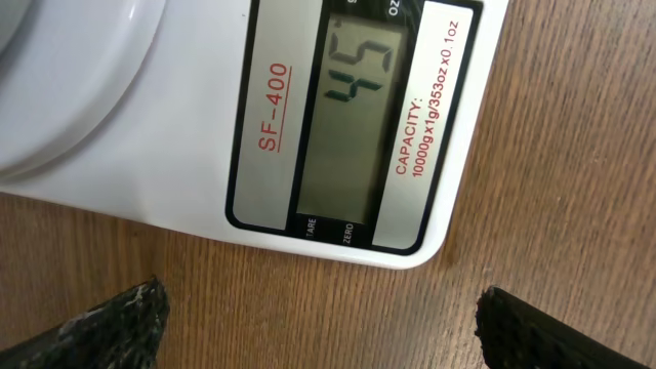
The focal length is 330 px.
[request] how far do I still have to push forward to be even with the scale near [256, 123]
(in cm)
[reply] 1.5
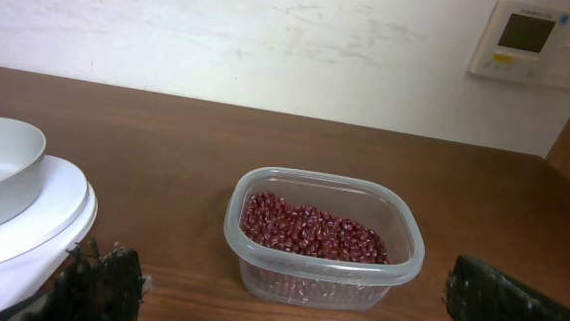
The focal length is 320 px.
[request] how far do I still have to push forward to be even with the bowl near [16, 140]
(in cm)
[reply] 19.1
